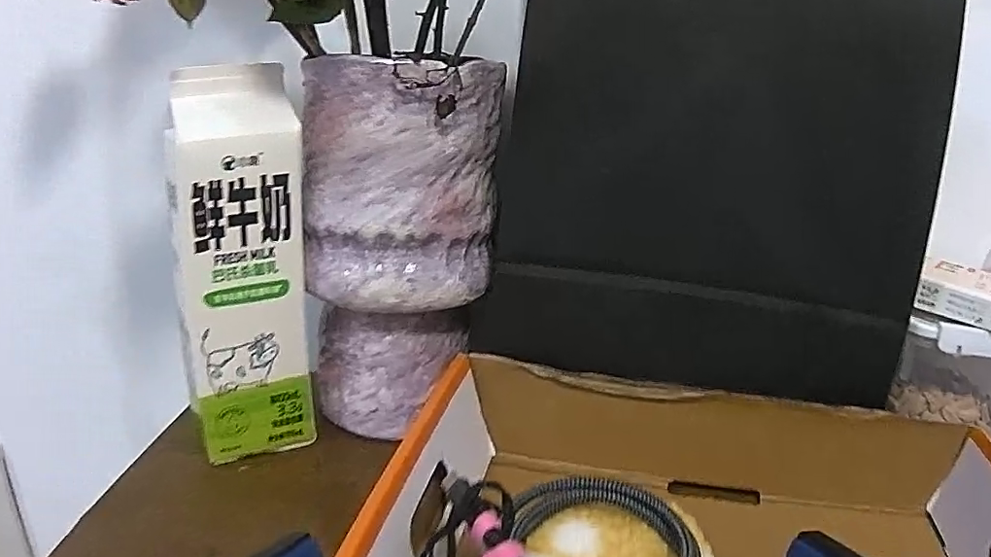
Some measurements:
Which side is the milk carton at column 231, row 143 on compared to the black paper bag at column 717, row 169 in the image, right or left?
left
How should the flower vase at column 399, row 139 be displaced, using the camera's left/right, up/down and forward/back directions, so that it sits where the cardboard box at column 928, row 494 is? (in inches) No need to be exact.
right by 13, then down by 8, then forward by 2
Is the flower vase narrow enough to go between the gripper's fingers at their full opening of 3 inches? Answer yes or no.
No
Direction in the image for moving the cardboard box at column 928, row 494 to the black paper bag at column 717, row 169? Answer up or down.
up
